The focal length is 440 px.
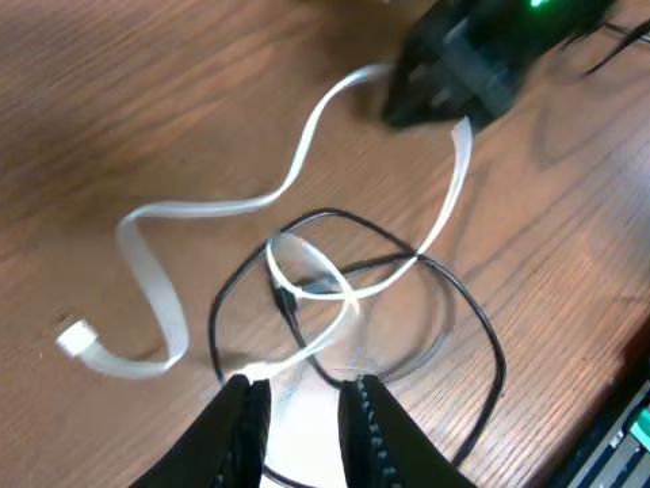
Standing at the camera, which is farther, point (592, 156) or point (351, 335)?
point (592, 156)

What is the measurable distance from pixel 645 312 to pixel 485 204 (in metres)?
0.171

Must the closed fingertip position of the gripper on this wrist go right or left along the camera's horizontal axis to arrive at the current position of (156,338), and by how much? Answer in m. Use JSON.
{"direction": "left", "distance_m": 0.114}

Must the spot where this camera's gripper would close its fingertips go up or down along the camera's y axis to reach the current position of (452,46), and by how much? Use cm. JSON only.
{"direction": "up", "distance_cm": 13.6}

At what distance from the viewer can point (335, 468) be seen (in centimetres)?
31.6

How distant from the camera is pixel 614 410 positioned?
1.167ft

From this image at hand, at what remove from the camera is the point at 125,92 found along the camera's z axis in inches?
12.82

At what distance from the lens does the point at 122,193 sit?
1.030ft

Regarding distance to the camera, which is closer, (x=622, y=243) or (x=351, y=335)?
(x=351, y=335)

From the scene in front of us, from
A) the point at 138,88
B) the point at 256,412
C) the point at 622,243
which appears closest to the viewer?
the point at 256,412

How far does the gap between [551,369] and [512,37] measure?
26.4 centimetres

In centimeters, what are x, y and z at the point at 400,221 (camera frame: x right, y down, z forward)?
(6.0, -1.8, 35.6)

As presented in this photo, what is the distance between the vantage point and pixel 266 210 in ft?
1.097

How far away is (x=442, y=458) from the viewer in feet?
0.202

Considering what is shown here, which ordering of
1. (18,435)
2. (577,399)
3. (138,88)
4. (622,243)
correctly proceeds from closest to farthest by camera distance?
1. (18,435)
2. (138,88)
3. (577,399)
4. (622,243)

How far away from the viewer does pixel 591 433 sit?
35.4 centimetres

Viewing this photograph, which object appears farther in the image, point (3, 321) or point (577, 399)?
point (577, 399)

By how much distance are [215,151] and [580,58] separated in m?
0.348

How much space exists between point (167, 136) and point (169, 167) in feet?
0.081

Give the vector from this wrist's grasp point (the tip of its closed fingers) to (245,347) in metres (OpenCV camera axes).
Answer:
(-0.052, 0.041, 0.221)

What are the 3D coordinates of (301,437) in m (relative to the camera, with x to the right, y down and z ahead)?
(-0.017, 0.138, 0.314)

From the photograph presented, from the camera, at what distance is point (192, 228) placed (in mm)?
321

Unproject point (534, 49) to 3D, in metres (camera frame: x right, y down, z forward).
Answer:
(0.106, -0.099, 0.227)

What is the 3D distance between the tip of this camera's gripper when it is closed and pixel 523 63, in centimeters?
21.9

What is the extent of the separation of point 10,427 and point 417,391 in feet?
0.928

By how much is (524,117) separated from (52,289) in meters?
0.405

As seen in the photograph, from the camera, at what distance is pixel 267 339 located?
0.320 meters
